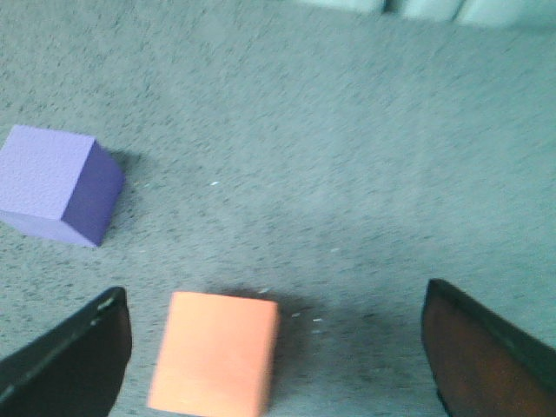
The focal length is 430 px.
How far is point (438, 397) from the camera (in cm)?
27.6
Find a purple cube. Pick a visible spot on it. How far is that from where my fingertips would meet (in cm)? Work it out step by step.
Where the fingertips would meet: pixel (286, 315), depth ≈ 11.7 cm
Purple cube: pixel (61, 182), depth ≈ 27.4 cm
Forward = object depth − fingertip depth = 27.4 − 11.7 = 15.7 cm
Right of the fingertips ≈ -13.9 cm
Down from the fingertips ≈ -4.2 cm
Distance = √(forward² + right² + down²) = √(15.7² + (-13.9)² + (-4.2)²) = 21.4 cm
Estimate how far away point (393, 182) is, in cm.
33.7
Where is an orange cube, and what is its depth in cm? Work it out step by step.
Position in the image: (213, 373)
Edge pixels: (161, 347), (271, 363)
Size in pixels = √((271 − 161)² + (363 − 347)²) = 111 px
Physical size ≈ 6.0 cm
Distance from the camera = focal length × physical size / size in pixels = 430 × 6.0 / 111 = 23.2 cm
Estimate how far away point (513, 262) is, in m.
0.309
